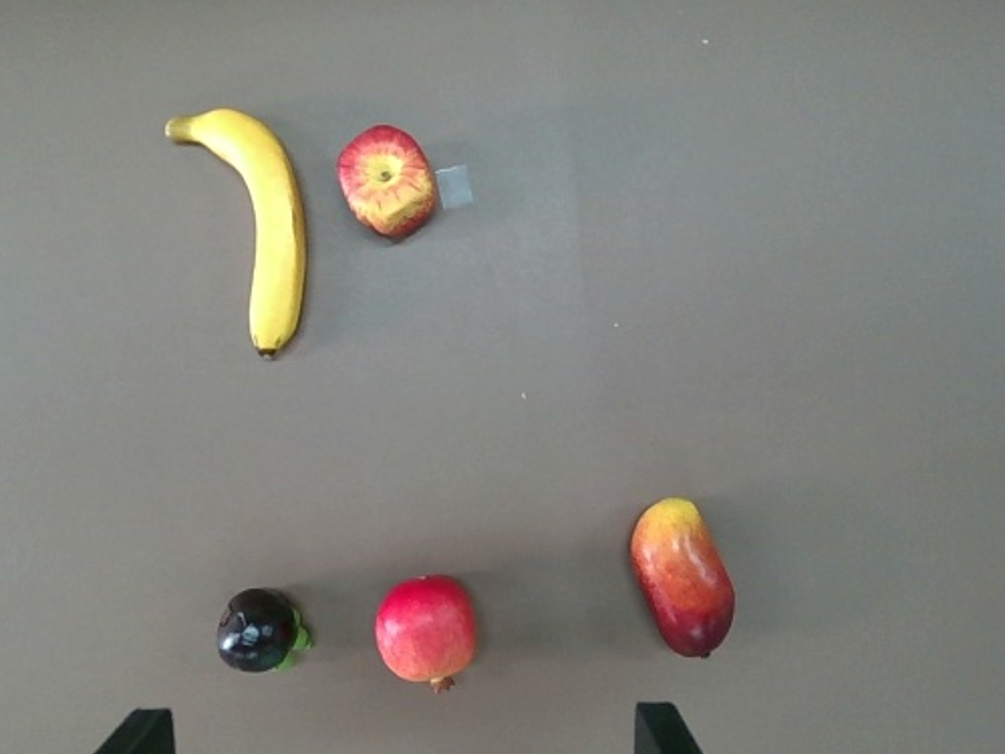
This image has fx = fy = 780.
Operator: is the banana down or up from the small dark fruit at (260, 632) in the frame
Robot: up
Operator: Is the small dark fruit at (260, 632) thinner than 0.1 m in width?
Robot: yes
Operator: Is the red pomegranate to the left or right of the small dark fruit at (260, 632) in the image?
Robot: right
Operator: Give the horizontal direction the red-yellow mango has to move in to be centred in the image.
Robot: left
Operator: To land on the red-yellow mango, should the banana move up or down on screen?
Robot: down
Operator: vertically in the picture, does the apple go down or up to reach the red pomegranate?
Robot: down
